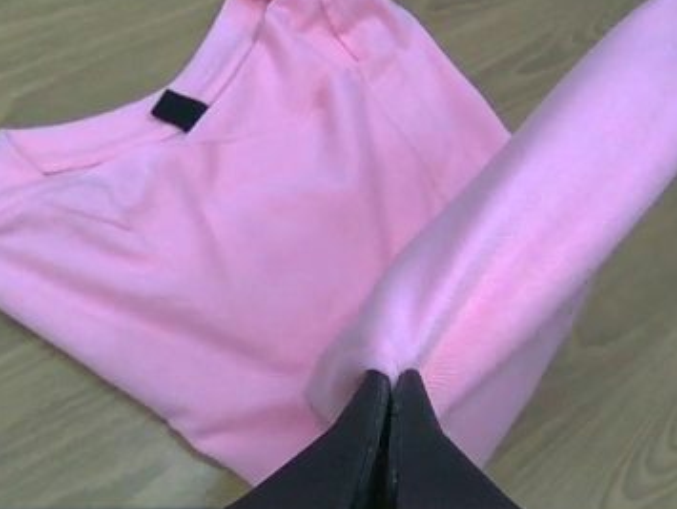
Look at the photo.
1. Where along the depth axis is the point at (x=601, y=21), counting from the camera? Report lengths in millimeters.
477mm
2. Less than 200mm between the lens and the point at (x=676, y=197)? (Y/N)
N
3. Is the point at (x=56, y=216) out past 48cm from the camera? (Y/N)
N
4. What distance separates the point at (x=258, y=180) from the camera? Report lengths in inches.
13.6in
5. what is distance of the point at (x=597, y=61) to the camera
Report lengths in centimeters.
21.6cm
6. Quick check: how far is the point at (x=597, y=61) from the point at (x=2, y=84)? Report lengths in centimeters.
24.5cm
